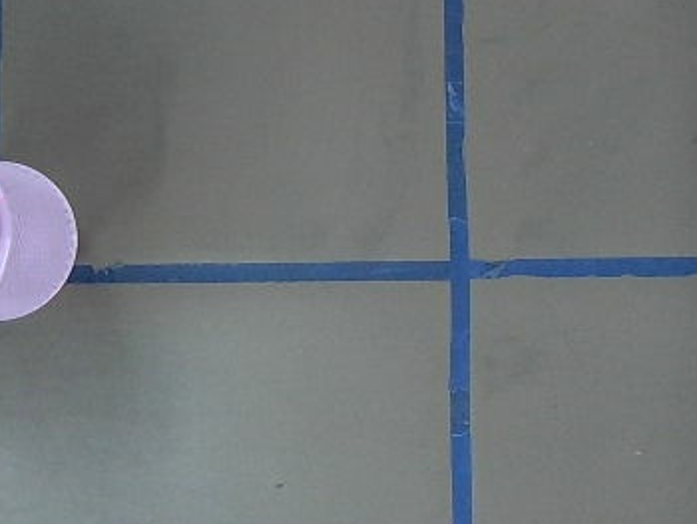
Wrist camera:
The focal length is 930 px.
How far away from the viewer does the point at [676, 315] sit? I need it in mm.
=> 477
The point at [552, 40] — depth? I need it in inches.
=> 18.9
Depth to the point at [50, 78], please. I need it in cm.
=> 48.8
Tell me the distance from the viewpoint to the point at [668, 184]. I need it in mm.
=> 477
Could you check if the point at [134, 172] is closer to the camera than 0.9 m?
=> Yes
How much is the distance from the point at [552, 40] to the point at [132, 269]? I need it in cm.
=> 25.0
